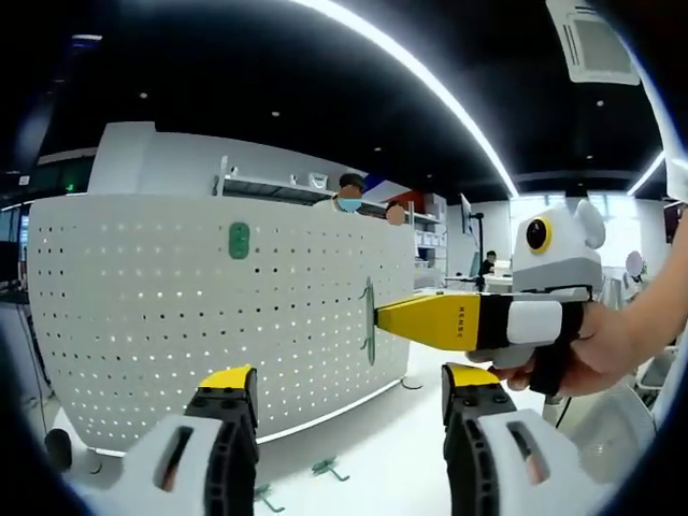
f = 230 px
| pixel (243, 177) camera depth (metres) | 2.01 |
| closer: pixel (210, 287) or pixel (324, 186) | pixel (210, 287) |
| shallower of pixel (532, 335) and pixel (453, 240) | pixel (532, 335) |
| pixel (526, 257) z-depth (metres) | 0.14 |
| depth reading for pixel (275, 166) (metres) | 2.80 |
